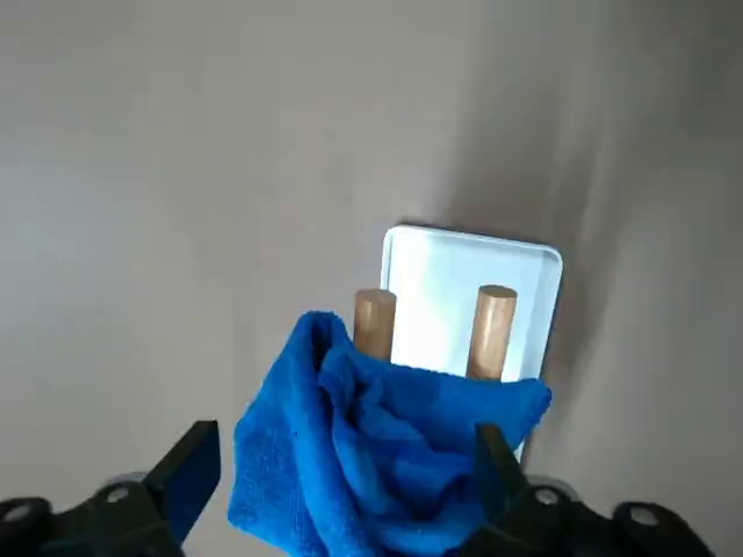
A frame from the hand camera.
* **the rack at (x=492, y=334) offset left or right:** Right by 0.05 m.
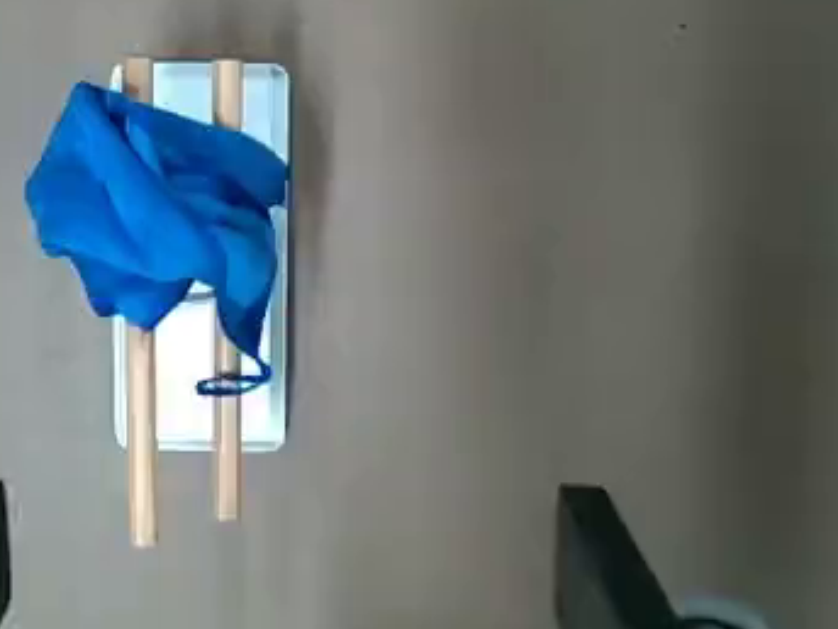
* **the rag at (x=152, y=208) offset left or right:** Left by 0.08 m.
